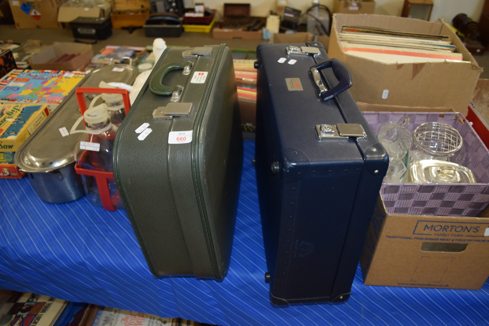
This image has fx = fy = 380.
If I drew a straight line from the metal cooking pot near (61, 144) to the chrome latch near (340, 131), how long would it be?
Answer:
Best guess: 691 millimeters.
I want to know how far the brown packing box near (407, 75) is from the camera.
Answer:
Depth: 1003 millimeters.
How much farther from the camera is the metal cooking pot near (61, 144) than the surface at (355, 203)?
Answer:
The metal cooking pot near (61, 144) sits 288 millimeters further back.
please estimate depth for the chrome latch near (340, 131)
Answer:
The camera is 658 millimeters from the chrome latch near (340, 131).
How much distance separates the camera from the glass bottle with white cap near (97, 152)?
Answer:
Maybe 908 millimeters.
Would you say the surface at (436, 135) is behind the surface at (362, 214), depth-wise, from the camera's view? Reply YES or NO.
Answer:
YES.
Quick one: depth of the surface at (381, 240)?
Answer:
Roughly 756 millimeters.
